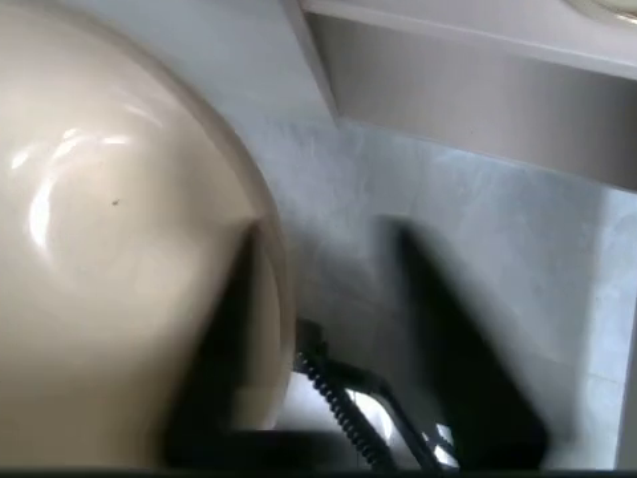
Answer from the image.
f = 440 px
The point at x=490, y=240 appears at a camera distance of 651 mm.
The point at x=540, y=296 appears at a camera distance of 647 mm.
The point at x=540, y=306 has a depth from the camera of 648 mm.
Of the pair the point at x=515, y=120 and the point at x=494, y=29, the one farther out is the point at x=515, y=120.
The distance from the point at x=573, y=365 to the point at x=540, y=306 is 99 mm.
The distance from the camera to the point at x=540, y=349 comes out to 655 mm.
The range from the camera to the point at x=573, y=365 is 648 mm.
